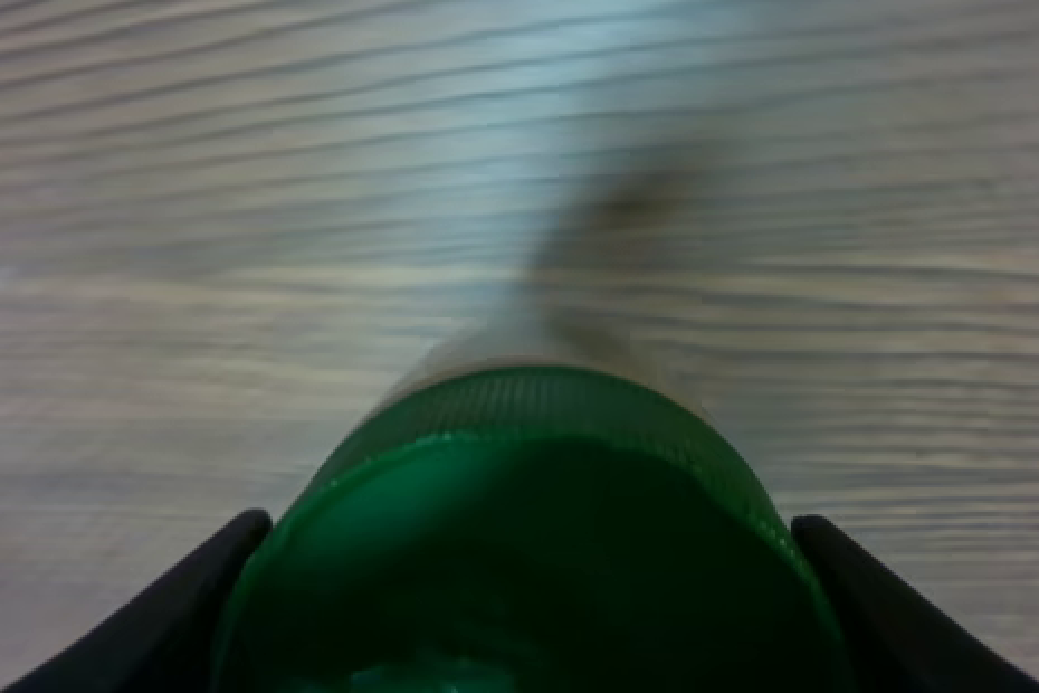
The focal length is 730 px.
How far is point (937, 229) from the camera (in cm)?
21.3
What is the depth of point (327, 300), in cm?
23.6
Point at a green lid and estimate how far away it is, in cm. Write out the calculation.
Position in the image: (530, 539)
Edge pixels: (275, 528), (785, 528)
Size in pixels = 785 - 275 = 510 px
Actual size ≈ 4.9 cm
Depth = focal length * actual size / size in pixels = 730 * 4.9 / 510 = 7.0 cm
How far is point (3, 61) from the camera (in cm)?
22.6
